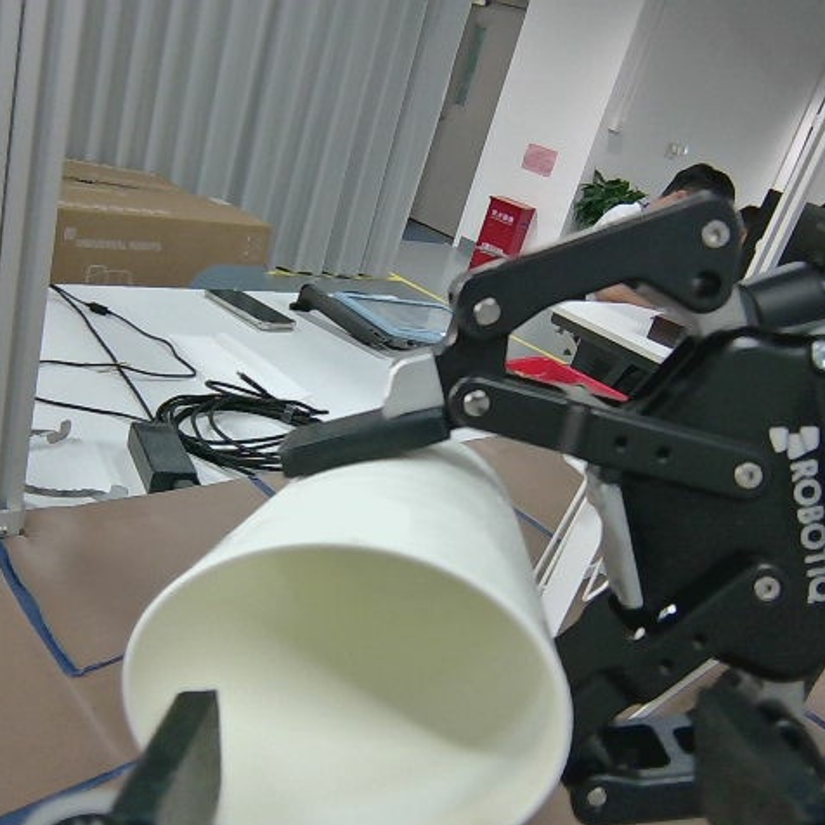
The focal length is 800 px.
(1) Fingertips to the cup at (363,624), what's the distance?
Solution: 2.6cm.
